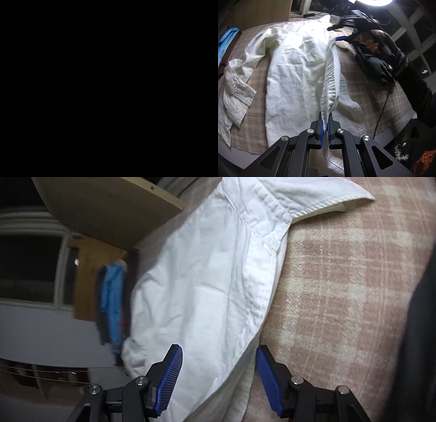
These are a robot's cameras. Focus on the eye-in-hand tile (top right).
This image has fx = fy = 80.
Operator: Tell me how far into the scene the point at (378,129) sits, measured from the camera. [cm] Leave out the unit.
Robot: 22.3
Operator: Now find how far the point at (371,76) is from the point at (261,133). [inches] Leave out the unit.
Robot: 15.0
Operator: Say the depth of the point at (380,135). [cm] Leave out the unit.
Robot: 21.5
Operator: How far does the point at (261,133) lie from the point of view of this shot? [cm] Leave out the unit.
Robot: 12.3
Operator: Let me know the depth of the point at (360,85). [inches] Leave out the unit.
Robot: 10.2
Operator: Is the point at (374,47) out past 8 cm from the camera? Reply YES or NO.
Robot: YES
